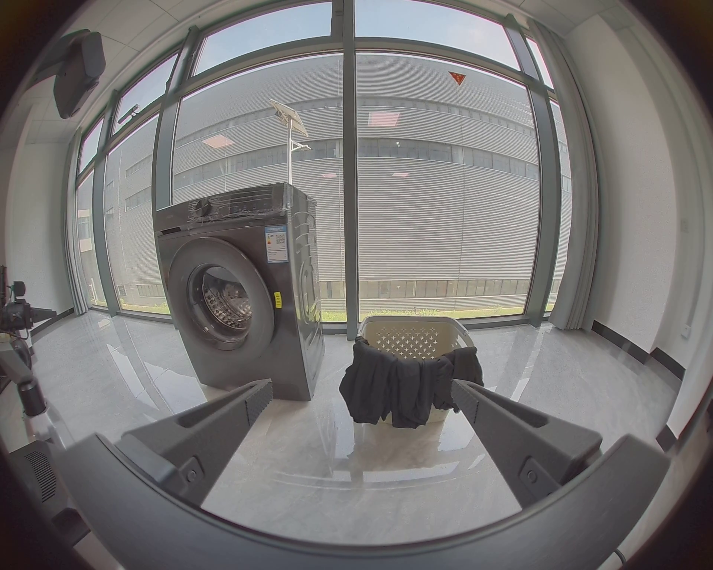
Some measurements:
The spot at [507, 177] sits 1039 mm from the camera.
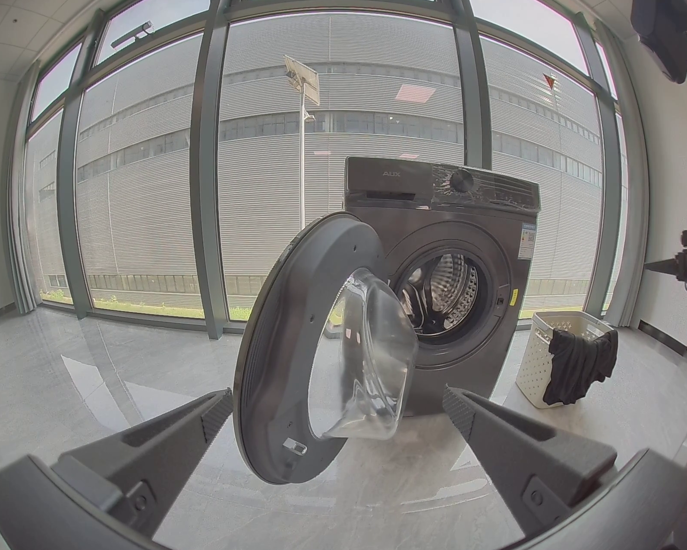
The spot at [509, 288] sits 597 mm from the camera.
